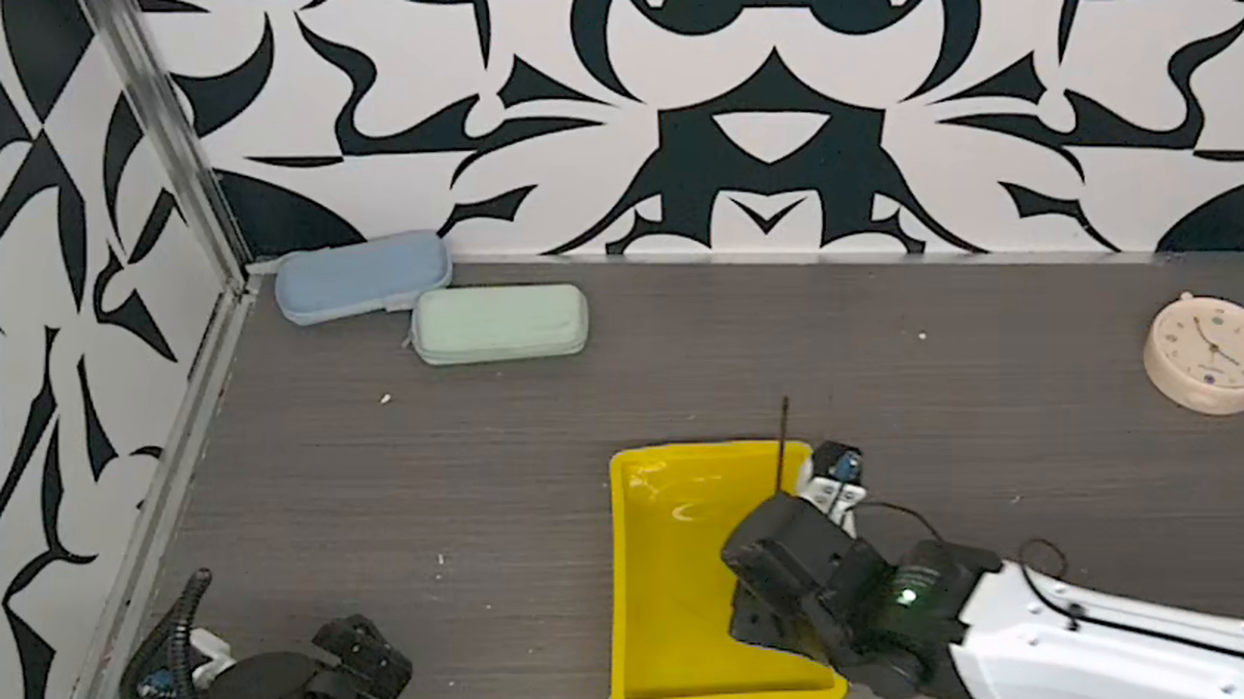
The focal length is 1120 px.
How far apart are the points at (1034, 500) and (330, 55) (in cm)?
79.5
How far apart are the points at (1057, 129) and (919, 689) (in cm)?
74.9
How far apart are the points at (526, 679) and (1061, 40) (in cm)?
77.2
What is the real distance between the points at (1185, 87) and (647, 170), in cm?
55.2
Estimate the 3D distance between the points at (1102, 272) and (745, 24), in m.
0.510
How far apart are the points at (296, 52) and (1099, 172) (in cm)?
82.7
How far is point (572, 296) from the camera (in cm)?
116.0
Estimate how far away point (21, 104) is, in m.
0.910
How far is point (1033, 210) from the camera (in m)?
1.233
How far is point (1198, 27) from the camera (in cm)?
105.9
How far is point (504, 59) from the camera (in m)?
1.089
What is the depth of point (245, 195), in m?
1.207
